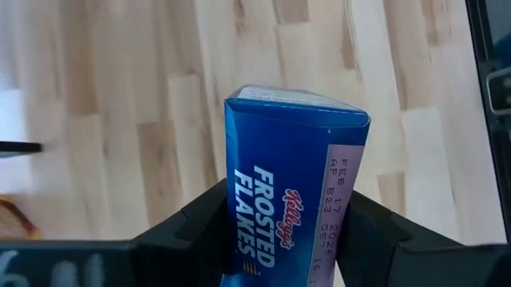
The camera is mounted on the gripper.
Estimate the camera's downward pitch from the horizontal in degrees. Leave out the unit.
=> 87
